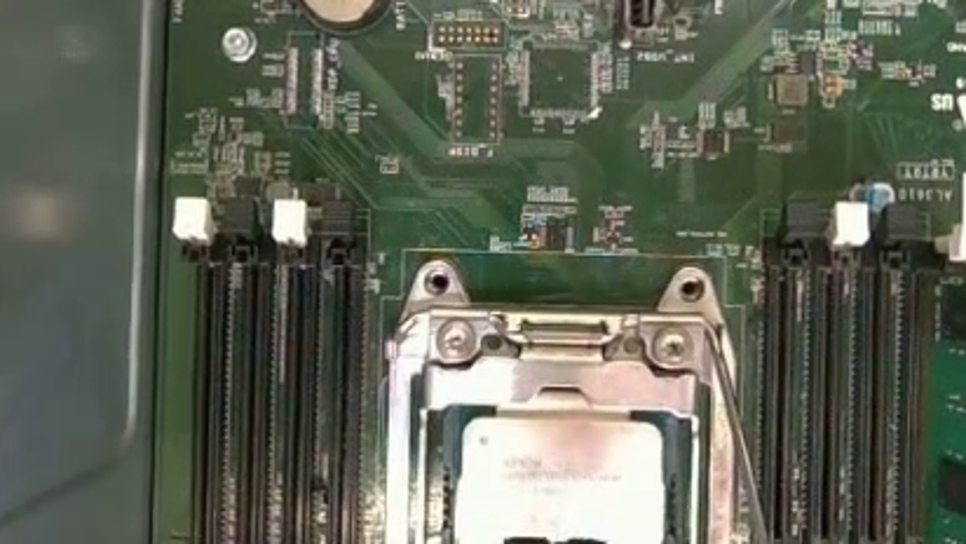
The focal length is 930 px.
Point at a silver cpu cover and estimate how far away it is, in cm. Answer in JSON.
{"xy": [559, 425], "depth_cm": 19.7}
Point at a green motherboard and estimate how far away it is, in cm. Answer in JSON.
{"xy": [892, 139], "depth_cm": 20.5}
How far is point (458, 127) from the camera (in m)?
0.207
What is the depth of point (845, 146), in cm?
20.6
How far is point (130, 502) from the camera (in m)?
0.200
